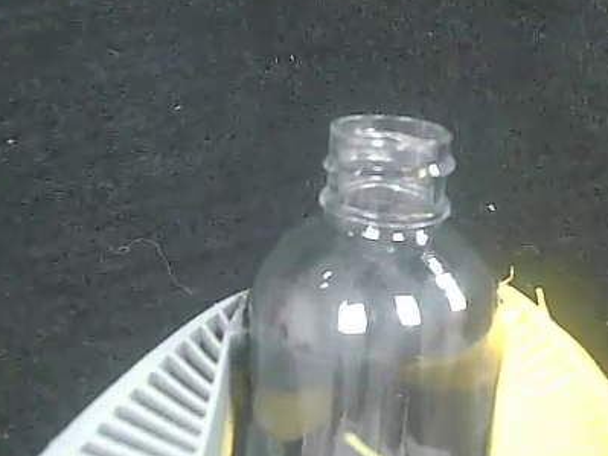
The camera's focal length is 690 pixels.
Nearer to camera: the surface at (93, 16), or the surface at (531, 417)?
The surface at (531, 417).
What depth does the camera see the surface at (113, 375) at, in meters? No need to be exact.
0.18 metres.
Find the distance between the surface at (185, 166) and the camera. Use meters. No need to be exact.
0.18 metres.
Taking 0.1 metres as the threshold, is the surface at (58, 118) beyond it from the camera?
Yes.
What depth would a depth sensor at the camera report for the surface at (512, 208), in meters? No need to be exact.
0.17 metres.
Is the surface at (16, 404) out past 0.094 metres from the camera?
Yes.
